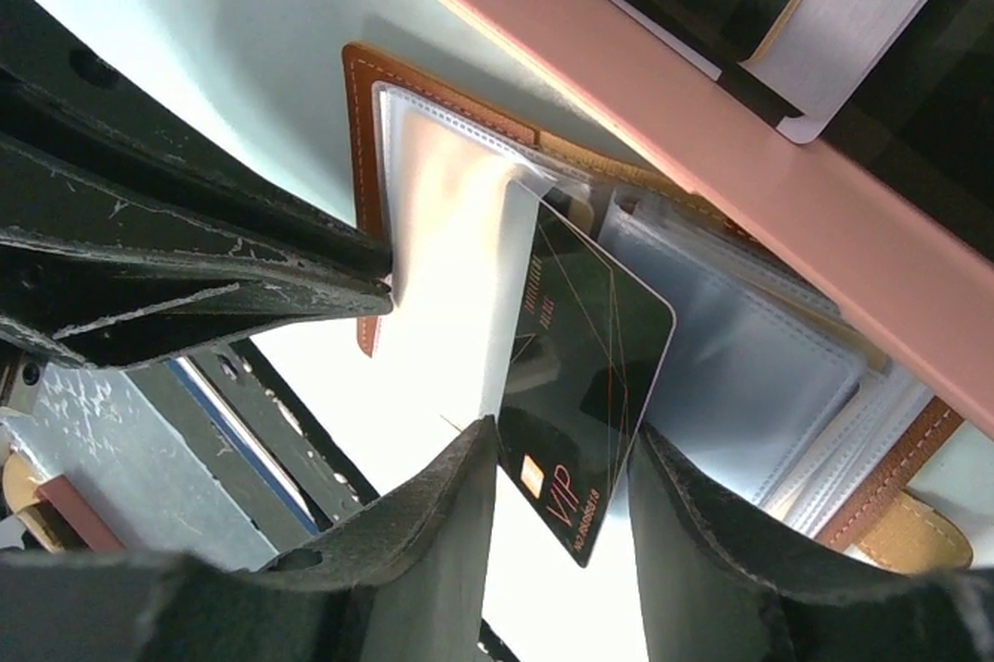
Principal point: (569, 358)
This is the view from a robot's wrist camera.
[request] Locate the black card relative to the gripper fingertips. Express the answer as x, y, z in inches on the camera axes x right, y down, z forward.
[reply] (0.3, -1.0, -0.7)
